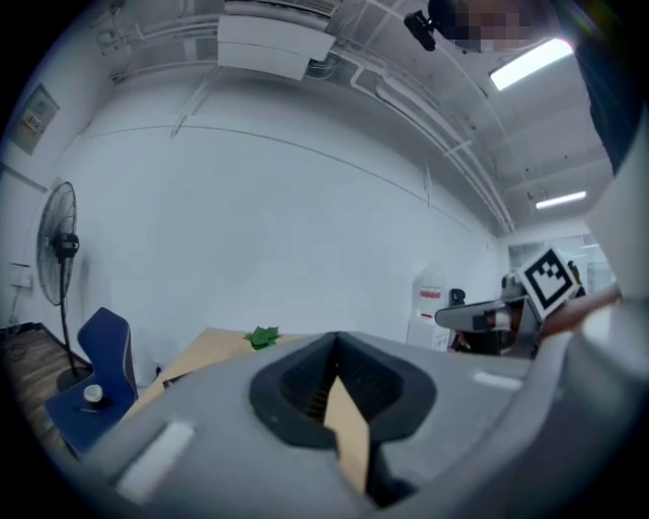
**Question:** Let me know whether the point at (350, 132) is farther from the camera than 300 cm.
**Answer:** No

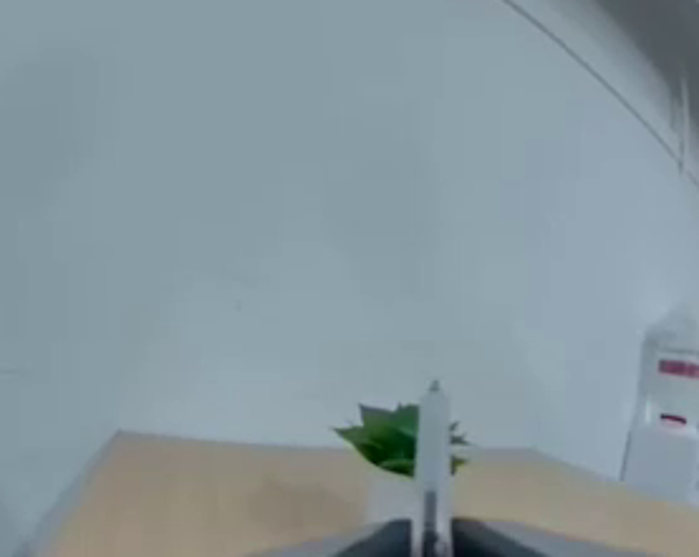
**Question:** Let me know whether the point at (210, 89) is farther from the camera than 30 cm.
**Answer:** Yes

